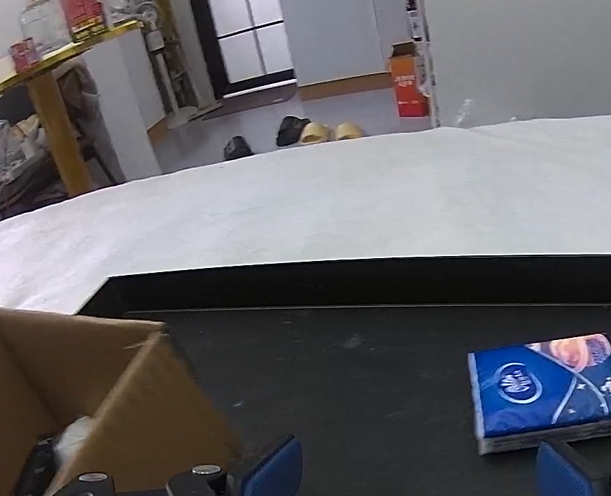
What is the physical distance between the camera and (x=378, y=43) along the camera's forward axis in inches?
96.31

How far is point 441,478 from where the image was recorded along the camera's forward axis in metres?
0.202

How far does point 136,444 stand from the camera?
0.163m

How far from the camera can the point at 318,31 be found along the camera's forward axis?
2.497 m

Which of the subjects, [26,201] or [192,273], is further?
[26,201]

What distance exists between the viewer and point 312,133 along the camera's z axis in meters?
1.992

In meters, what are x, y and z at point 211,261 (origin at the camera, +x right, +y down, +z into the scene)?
(-0.083, 0.011, 0.457)

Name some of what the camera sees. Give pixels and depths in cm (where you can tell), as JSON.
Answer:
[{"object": "tray floor", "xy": [369, 362], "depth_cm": 27.5}, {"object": "orange box", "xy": [409, 86], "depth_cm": 198.6}, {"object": "blue tissue pack", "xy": [554, 394], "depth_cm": 19.5}, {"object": "cluttered side table", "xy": [47, 75]}]

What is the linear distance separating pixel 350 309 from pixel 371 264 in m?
0.034

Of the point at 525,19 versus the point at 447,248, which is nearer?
the point at 447,248

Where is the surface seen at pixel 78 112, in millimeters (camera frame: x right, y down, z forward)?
(-725, -433, 1494)

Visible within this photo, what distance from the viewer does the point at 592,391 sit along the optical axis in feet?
0.621

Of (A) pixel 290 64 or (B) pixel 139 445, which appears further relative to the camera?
(A) pixel 290 64

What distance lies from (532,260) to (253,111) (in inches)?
105.62

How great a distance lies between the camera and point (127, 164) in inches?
71.14

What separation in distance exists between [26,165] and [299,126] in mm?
1102

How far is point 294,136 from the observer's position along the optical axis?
207.7cm

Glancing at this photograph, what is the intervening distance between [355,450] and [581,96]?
1409mm
